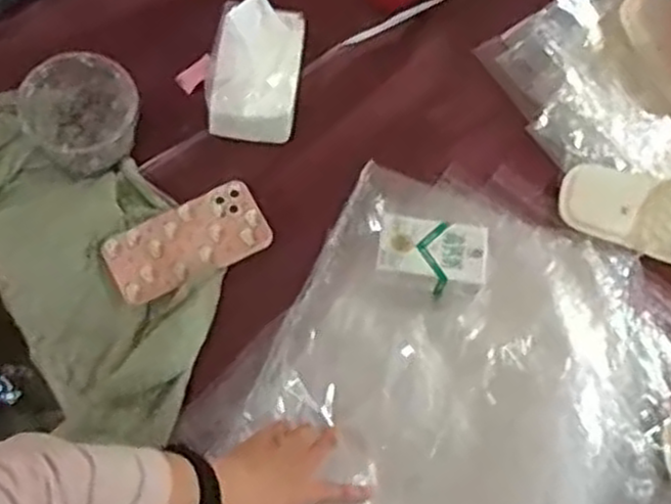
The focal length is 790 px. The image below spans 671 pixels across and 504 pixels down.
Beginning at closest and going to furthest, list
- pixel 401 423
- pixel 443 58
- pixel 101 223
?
pixel 401 423, pixel 101 223, pixel 443 58

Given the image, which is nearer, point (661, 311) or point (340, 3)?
point (661, 311)

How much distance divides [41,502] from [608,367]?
543 mm

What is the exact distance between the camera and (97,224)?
2.624ft

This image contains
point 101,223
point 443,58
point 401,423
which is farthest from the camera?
point 443,58

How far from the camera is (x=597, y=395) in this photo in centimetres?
75.2

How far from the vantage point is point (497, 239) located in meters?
0.816

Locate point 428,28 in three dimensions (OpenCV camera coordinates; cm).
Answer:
(10.6, -25.5, 89.9)

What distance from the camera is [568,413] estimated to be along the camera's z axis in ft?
2.389

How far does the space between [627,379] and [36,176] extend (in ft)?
2.057

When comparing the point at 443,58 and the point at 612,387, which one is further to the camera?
the point at 443,58

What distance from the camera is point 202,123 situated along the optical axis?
860 millimetres

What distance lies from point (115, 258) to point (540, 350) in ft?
1.388

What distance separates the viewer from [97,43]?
856 mm

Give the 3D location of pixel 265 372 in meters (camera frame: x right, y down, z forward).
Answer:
(-0.067, 0.115, 0.751)

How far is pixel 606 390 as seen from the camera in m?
0.754

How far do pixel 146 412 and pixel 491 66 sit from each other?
533mm

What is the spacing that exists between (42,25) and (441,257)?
0.491 metres

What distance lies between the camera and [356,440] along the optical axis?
72.9 cm

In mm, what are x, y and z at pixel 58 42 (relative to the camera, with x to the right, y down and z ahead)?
(-295, -224, 845)

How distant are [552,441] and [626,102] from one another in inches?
14.95

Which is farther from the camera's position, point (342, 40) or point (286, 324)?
point (342, 40)

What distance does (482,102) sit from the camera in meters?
0.871
